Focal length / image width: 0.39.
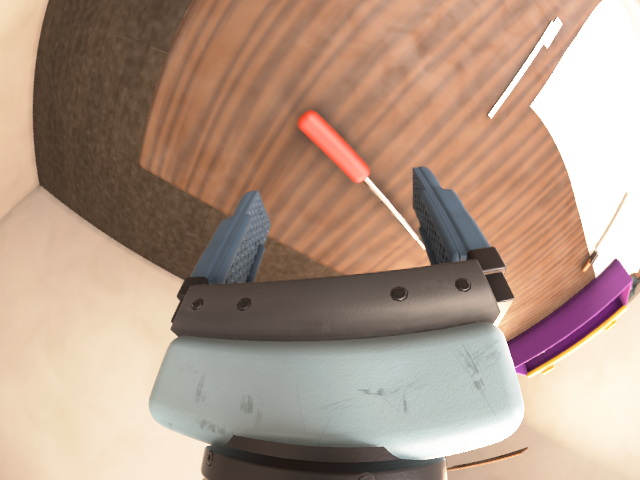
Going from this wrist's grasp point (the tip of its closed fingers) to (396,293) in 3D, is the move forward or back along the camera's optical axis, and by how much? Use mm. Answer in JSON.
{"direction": "back", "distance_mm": 91}

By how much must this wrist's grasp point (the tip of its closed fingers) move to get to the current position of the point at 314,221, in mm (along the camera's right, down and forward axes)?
(-17, 4, 151)

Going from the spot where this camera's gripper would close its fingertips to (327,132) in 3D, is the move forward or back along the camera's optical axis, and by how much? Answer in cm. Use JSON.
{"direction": "forward", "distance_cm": 6.1}

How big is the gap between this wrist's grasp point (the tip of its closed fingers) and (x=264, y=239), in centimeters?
5.2

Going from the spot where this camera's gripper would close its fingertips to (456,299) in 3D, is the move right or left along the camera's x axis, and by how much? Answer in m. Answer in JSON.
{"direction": "right", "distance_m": 0.024}

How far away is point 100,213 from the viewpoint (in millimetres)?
1240

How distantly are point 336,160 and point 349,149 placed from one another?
0.65 inches

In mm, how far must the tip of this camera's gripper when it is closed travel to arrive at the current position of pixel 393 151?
126

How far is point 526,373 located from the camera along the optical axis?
53.1 centimetres

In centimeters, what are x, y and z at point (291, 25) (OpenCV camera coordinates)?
(-2.5, -19.1, 16.1)

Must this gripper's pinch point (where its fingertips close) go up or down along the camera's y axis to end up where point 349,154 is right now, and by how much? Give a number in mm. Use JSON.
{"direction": "up", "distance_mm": 55}

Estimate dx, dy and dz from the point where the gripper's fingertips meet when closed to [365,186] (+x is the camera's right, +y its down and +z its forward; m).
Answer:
(0.040, -0.032, 0.115)

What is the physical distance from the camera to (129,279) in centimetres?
132.2

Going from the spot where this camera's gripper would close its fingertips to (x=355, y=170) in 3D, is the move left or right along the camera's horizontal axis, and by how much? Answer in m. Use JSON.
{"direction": "right", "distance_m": 0.024}

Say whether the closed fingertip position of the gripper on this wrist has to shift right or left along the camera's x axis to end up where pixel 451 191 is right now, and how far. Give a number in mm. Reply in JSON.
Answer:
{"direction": "right", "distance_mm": 53}

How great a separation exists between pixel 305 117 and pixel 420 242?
8.01 inches

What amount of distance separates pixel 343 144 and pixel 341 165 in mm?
21

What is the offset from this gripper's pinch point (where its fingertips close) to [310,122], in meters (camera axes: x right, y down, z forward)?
(-0.019, -0.079, 0.055)

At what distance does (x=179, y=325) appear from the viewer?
65mm

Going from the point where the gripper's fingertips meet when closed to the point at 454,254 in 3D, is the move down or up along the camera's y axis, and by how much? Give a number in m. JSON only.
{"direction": "down", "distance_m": 0.032}
